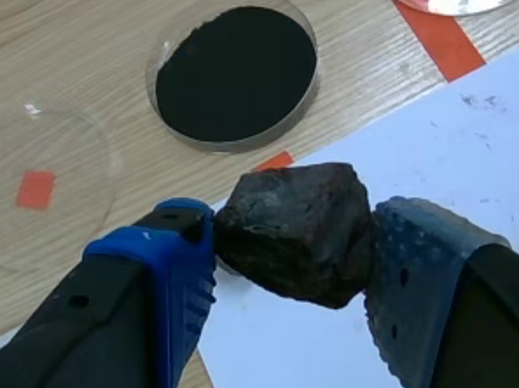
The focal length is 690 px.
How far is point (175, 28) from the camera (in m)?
0.373
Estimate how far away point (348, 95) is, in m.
0.336
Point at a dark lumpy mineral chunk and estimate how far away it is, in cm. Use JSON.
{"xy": [297, 231], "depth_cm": 13.4}
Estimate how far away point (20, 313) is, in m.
0.339
